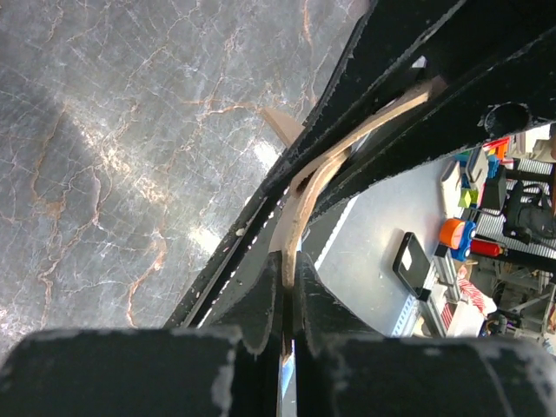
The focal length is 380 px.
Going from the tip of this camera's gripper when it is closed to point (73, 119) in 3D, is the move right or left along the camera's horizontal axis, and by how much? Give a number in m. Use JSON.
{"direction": "left", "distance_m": 0.137}

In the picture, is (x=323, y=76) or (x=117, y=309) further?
(x=323, y=76)

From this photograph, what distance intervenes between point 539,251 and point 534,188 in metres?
0.644

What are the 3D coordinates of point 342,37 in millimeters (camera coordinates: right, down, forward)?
(77, -203, 445)

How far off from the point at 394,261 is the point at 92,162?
21.65 inches

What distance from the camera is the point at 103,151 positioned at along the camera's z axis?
26.7cm

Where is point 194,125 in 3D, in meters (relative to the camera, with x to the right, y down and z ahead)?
(-0.069, -0.069, 0.317)

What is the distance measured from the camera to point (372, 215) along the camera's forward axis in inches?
22.87

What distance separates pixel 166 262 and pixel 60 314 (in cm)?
8.5

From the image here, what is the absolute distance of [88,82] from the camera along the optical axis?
9.90 inches

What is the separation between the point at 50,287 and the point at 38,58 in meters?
0.145

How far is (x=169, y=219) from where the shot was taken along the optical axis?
0.317 metres

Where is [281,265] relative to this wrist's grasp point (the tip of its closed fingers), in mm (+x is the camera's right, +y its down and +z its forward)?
(-4, -1, -27)

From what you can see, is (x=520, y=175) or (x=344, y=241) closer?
(x=344, y=241)

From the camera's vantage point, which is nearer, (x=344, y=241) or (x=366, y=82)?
(x=366, y=82)

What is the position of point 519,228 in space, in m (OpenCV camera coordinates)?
(2.364, 0.200, 3.548)

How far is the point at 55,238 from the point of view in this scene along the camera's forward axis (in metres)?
0.254

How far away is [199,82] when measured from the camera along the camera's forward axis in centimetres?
31.3

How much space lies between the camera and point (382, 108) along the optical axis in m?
0.107

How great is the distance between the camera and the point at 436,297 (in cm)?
85.7

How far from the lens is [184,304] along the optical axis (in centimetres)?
34.6

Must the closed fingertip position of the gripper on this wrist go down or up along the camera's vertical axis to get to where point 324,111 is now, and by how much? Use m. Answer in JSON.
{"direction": "up", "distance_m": 0.047}

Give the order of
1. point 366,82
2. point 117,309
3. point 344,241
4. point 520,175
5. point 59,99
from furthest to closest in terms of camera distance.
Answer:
point 520,175 > point 344,241 > point 117,309 > point 59,99 > point 366,82

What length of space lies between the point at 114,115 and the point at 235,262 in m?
0.181

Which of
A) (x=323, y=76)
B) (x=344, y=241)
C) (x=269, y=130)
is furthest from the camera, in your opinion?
(x=344, y=241)

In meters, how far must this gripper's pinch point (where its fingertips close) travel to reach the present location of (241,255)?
0.243

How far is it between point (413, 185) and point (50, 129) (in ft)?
1.936
